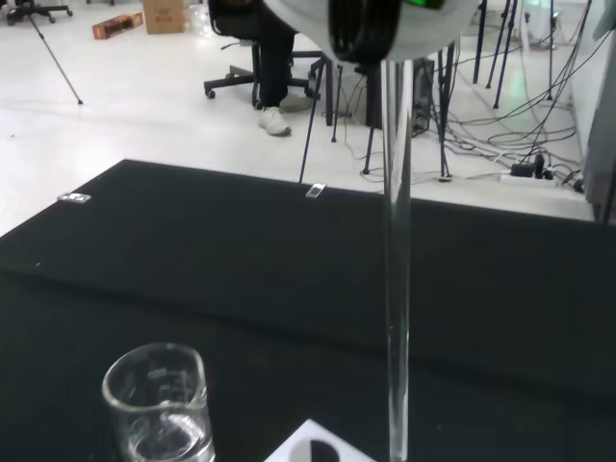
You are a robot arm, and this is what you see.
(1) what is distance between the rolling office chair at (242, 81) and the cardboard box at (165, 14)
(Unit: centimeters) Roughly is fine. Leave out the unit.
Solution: 173
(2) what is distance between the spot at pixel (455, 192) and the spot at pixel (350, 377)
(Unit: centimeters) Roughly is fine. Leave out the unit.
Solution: 212
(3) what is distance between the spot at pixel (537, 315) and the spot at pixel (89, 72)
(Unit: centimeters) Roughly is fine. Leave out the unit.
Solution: 418
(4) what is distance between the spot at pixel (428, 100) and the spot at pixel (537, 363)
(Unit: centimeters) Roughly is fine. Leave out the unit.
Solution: 266
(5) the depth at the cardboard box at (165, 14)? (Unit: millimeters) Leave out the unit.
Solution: 5003
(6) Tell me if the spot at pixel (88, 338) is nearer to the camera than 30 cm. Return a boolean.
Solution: False
